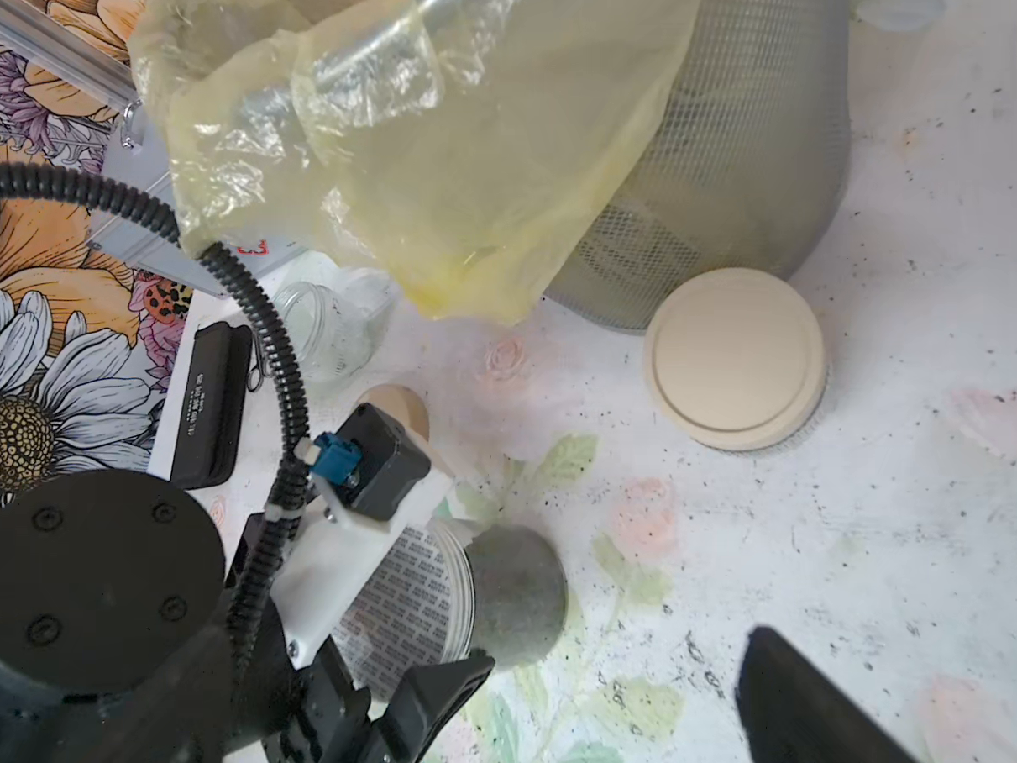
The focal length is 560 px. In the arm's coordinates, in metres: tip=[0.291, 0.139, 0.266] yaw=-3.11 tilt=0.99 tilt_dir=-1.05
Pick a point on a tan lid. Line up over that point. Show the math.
Tan lid: pixel (736, 361)
Where the gripper would land: (780, 596)
Gap right in the picture ≈ 0.009 m (measured in the arm's xy plane; from this camera angle, the point appears left of the landing spot)
Gap up in the picture ≈ 0.098 m
Picture right, in the arm's axes = (cos(yaw), sin(yaw)) = (cos(-3.11), sin(-3.11)) = (-1.000, -0.032)
Picture up, in the arm's axes = (-sin(yaw), cos(yaw)) = (0.032, -1.000)
Move = gap right · picture right + gap up · picture up = 0.009 · (-1.000, -0.032) + 0.098 · (0.032, -1.000) = (-0.006, -0.098) m
New position = tip + move = (0.291, 0.139) + (-0.006, -0.098) = (0.285, 0.041) m
Length of the move = √((-0.006)² + (-0.098)²) = 0.098 m
Already lined up (within 0.02 m)? 0.098 ≥ 0.02, so no
